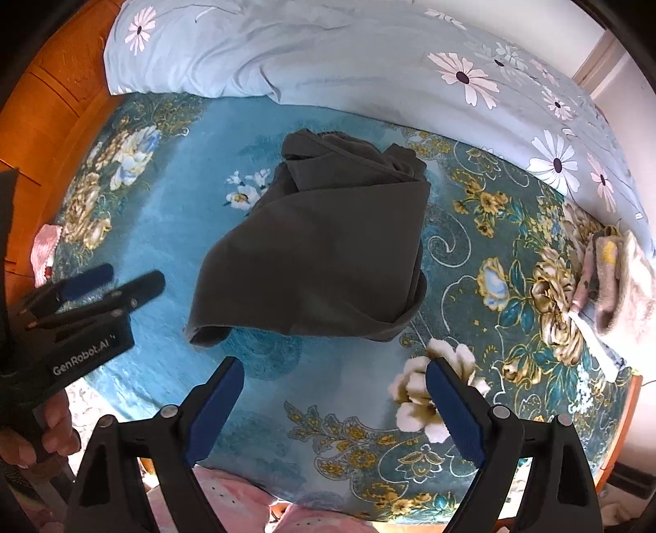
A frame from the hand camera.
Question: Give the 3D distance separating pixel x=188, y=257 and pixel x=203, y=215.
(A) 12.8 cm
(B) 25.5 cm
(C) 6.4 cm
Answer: C

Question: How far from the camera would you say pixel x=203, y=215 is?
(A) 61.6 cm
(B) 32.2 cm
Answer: B

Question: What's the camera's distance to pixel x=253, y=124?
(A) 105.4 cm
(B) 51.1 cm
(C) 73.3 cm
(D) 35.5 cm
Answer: D

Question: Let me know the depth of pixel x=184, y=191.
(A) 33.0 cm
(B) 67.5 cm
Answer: A

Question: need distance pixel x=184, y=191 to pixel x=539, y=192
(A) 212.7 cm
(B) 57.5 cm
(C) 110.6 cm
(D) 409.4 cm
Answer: B

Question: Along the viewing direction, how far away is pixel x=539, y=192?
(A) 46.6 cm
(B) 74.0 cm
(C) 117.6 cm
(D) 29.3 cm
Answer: D

